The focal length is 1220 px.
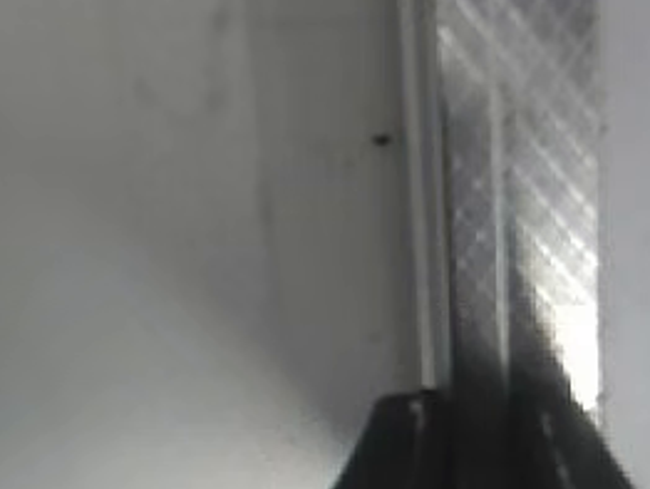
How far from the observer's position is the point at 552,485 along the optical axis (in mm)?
97

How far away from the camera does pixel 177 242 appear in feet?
0.382

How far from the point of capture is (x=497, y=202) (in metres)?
0.107

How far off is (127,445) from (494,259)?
4.2 centimetres

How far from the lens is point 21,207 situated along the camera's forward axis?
11.4 centimetres

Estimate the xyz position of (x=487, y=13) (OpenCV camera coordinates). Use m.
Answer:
(0.014, -0.020, 0.102)

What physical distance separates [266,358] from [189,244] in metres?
0.014

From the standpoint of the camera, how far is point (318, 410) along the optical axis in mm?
125

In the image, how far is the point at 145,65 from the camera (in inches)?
4.34

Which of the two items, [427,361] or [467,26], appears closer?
[467,26]

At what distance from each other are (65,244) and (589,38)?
51 millimetres

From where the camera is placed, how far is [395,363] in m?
0.124

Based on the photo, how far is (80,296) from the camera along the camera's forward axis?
117 millimetres

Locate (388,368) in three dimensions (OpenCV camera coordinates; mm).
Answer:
(6, 13, 124)

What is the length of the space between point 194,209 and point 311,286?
0.014 metres

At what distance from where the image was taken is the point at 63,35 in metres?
0.108

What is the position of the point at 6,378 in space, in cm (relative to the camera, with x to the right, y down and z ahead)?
(-3.0, 1.2, 12.0)

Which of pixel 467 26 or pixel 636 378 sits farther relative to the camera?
pixel 636 378
